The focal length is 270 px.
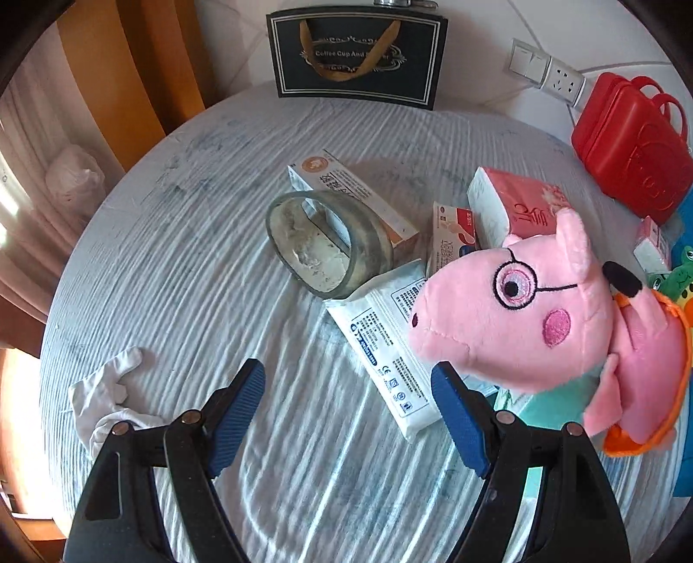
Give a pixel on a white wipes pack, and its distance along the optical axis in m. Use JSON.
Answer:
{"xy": [381, 347], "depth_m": 0.161}

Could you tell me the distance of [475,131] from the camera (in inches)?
12.63

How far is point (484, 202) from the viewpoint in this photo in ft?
0.681

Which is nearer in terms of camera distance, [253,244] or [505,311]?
[505,311]

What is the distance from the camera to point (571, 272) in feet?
0.293

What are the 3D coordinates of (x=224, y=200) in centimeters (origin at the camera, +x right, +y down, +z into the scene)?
(-13.1, -10.1, 25.8)

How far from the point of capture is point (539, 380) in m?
0.097

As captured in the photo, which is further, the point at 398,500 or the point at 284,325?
the point at 284,325

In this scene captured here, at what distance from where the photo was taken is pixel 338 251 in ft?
0.718

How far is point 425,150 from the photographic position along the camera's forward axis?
290 mm

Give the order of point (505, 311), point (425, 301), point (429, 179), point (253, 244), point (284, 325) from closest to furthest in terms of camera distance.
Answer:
point (505, 311)
point (425, 301)
point (284, 325)
point (253, 244)
point (429, 179)

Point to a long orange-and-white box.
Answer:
(359, 194)

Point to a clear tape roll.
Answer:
(329, 242)

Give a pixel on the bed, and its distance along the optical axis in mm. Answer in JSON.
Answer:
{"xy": [181, 242], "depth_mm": 235}

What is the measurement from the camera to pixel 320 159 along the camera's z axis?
238 millimetres

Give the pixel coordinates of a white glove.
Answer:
(108, 399)

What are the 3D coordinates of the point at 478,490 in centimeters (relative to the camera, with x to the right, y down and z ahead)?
(9.8, 14.5, 13.6)

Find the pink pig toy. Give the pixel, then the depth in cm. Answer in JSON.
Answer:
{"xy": [520, 312], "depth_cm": 10.1}

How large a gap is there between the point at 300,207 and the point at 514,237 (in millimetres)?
181

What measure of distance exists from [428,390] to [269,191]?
23.8 centimetres

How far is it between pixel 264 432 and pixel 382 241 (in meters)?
0.157

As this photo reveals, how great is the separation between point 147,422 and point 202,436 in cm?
15.4

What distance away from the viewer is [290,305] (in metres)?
0.203
